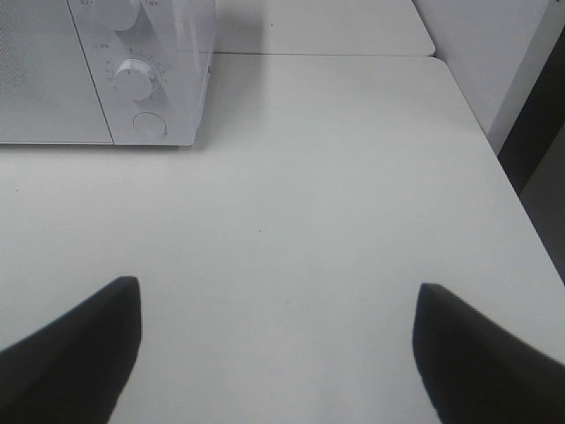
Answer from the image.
1. Is point (453,332) nearer to the camera than point (350,104), or the other way round?
Point (453,332) sits closer.
2. At what distance from the camera does point (158,107) appear? A rough figure will do.
Depth: 478 mm.
3. Not the pixel distance, the real one: how far is point (440,87) from point (75,110)? A rough figure will do.
Straight line: 482 mm.
4. How much farther into the scene does point (440,87) lie than point (510,121)? A rough figure will do.
About 84 mm.
